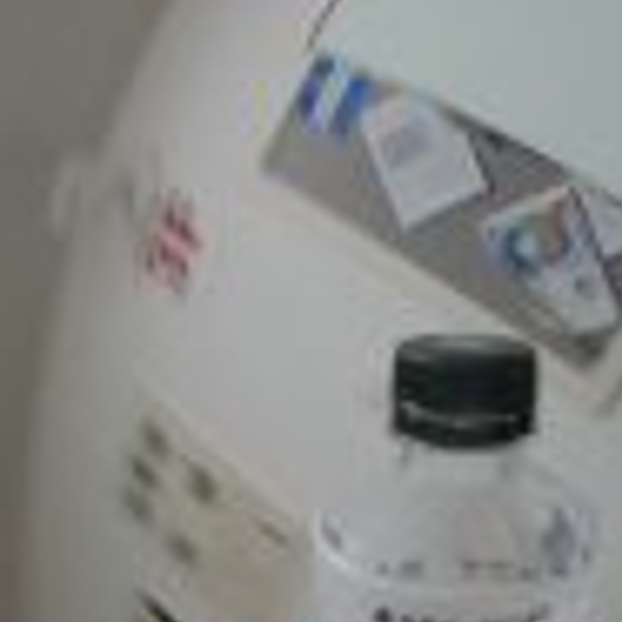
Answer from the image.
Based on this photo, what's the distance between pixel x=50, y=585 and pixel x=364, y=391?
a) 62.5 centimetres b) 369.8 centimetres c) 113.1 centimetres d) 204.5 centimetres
d)
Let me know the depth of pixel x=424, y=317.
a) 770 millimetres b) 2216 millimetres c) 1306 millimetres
c)
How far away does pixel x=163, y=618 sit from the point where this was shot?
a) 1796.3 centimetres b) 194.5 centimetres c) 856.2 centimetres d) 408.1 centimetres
b)
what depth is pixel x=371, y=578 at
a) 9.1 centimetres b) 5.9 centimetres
a)
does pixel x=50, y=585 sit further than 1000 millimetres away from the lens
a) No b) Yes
b)
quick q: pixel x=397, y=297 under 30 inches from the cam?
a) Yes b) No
b)
